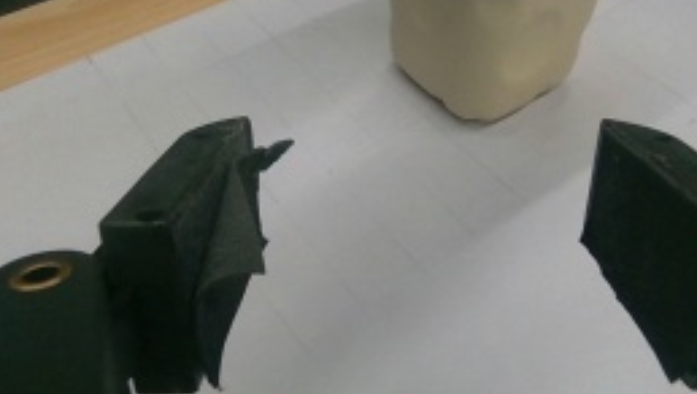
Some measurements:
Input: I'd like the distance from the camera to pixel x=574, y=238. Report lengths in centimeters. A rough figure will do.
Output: 25 cm
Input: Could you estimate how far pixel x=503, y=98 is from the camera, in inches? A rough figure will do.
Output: 11 in
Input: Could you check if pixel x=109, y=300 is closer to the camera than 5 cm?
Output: no
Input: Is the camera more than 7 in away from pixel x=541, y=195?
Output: yes
